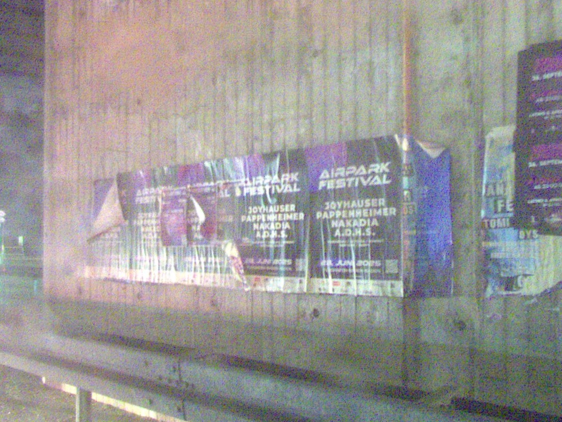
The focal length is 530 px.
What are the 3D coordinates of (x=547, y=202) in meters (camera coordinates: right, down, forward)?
(1.17, -0.03, 2.40)

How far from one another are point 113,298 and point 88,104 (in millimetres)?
1651

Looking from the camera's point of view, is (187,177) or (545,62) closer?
(545,62)

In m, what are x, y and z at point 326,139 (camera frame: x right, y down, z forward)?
(0.26, -0.40, 3.10)

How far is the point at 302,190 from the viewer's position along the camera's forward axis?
3205mm

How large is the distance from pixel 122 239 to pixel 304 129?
6.29ft

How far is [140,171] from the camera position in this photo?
4.13 meters

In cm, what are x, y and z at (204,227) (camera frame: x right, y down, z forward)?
(-53, 11, 365)

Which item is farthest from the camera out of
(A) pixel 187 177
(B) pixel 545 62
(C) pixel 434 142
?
(A) pixel 187 177

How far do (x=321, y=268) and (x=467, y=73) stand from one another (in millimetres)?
1252

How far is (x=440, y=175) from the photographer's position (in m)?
2.76

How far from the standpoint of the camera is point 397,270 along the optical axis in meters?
2.80

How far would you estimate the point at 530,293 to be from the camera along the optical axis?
2.40 meters

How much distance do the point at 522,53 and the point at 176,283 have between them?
2580 mm

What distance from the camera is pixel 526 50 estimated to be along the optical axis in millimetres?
2493

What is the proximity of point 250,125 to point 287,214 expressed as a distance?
2.12 ft

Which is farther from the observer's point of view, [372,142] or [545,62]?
[372,142]

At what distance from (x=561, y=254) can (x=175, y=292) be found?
8.05 ft

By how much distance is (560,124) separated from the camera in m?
2.38

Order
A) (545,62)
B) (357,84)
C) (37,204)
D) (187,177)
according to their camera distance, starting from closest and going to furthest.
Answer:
(545,62)
(357,84)
(187,177)
(37,204)

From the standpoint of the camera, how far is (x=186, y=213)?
12.3 ft

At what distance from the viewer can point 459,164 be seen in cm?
269
